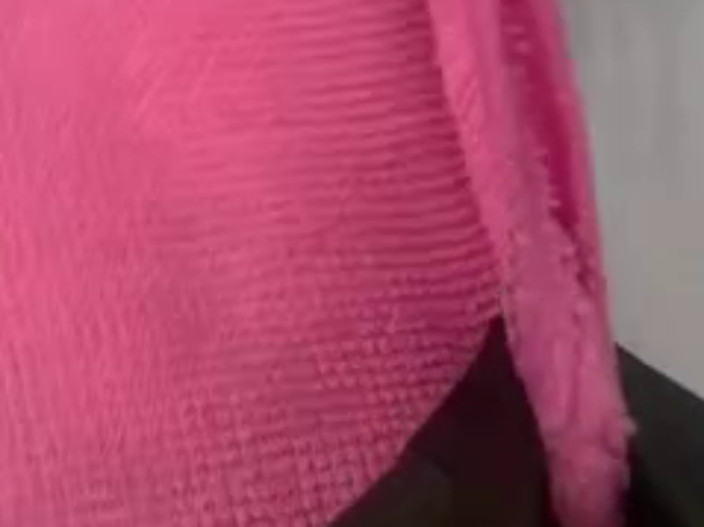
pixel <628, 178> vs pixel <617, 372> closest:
Pixel <617, 372>.
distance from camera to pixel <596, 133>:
0.126 meters.
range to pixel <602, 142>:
0.125 meters.
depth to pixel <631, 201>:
0.124 meters.
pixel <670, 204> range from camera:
0.124 meters.
